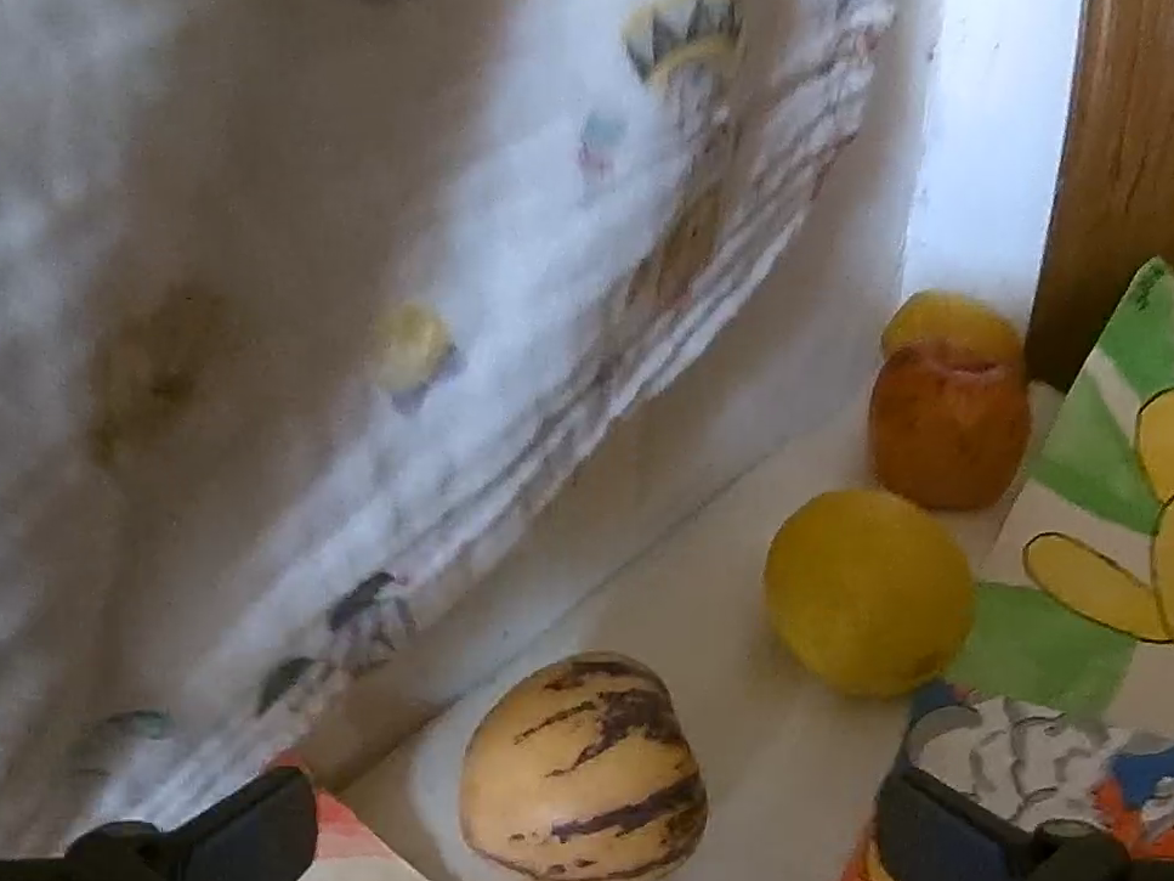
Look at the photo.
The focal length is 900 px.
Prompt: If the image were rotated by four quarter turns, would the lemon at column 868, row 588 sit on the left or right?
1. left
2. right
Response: 2

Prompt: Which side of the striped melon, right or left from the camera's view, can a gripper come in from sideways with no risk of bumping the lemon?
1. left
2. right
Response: 1

